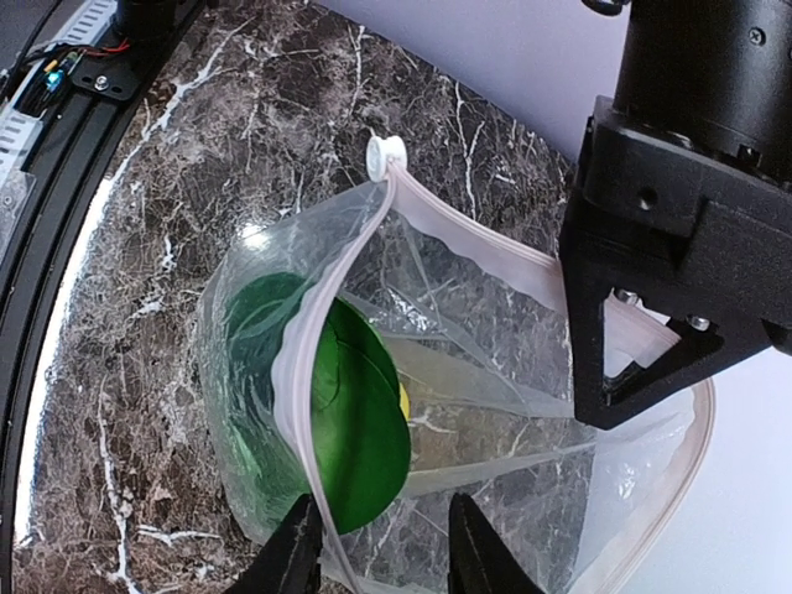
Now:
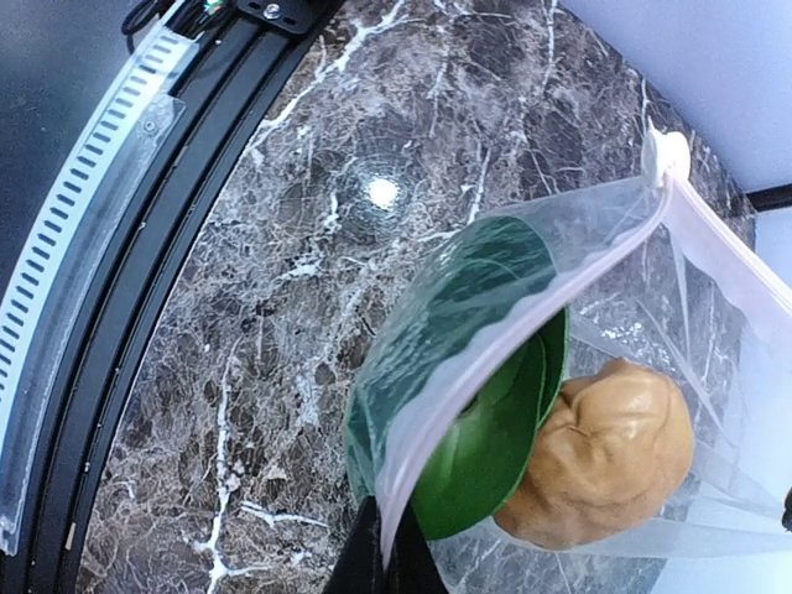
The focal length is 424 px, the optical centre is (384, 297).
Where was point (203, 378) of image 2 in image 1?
[81, 416]
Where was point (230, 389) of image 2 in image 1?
[106, 422]
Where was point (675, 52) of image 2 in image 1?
[484, 52]
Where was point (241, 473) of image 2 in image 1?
[131, 498]
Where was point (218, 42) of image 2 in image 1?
[59, 117]
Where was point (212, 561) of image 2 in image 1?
[127, 589]
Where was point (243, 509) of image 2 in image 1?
[140, 533]
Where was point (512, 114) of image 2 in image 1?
[323, 138]
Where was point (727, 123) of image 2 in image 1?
[547, 106]
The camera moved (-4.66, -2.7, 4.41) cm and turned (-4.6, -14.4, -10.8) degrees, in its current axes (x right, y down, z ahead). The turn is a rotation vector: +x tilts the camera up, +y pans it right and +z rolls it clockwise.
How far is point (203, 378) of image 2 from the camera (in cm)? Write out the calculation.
Match in image 1: (81, 416)
Lens distortion: too large to triangulate
Depth ≈ 28.1 cm
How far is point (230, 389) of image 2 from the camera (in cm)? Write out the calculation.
Match in image 1: (106, 422)
Lens distortion: too large to triangulate
Depth ≈ 28.7 cm
